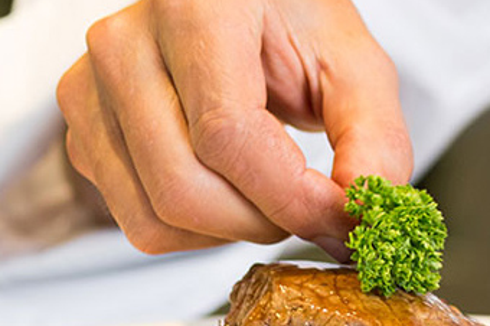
Does the curly parsley measure less than 0.077 meters from side to side? (Y/N)

Y

